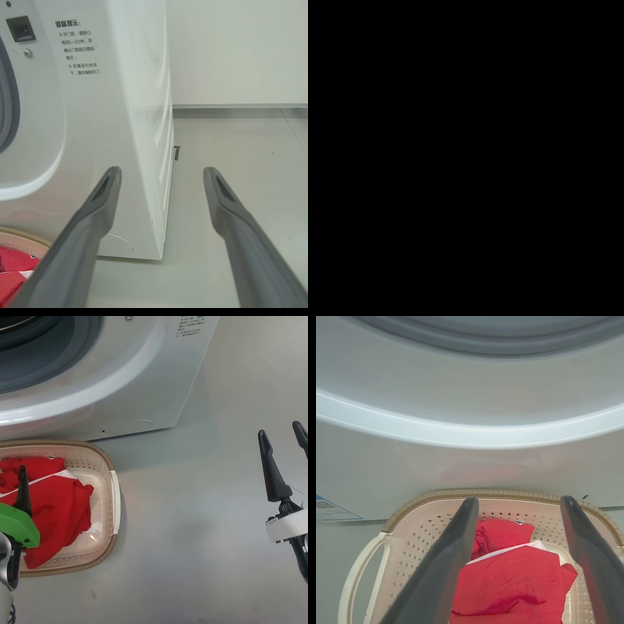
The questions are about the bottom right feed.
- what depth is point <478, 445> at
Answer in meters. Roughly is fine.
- 0.18 m
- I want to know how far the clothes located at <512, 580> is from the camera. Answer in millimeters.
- 188 mm
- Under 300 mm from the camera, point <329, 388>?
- yes
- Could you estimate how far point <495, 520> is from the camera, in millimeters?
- 252 mm
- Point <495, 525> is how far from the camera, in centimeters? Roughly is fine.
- 25 cm
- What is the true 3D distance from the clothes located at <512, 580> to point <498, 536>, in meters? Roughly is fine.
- 0.06 m
